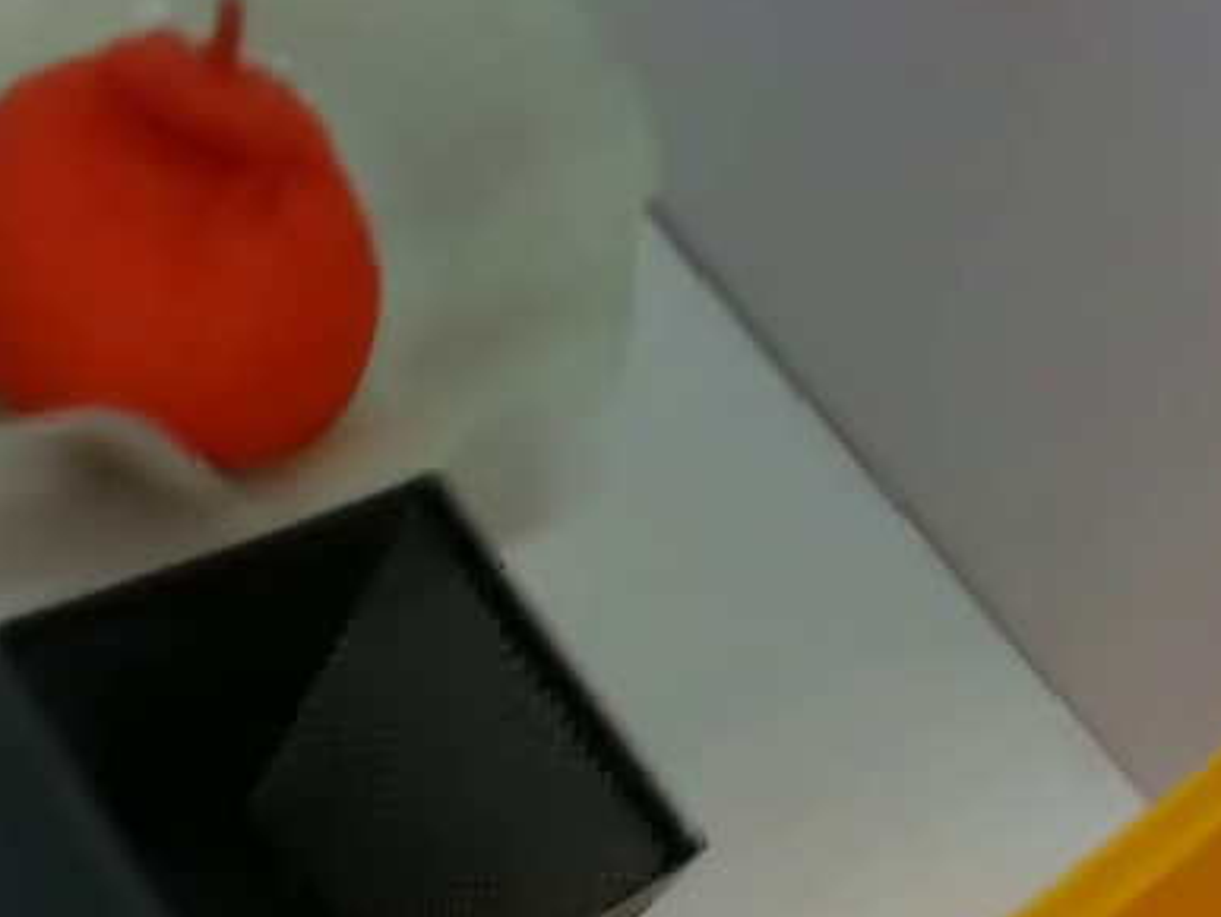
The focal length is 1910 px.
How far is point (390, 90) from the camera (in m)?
0.479
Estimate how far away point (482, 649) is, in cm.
29.1
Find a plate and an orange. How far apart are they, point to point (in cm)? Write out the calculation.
Plate: pixel (564, 213), depth ≈ 46.1 cm
Orange: pixel (150, 238), depth ≈ 37.0 cm
Gap across the image ≈ 7.6 cm
Depth gap = 46.1 − 37.0 = 9.1 cm
Straight-line distance = √(gap across the image² + depth gap²) = √(7.6² + 9.1²) = 11.9 cm
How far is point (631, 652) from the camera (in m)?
0.431
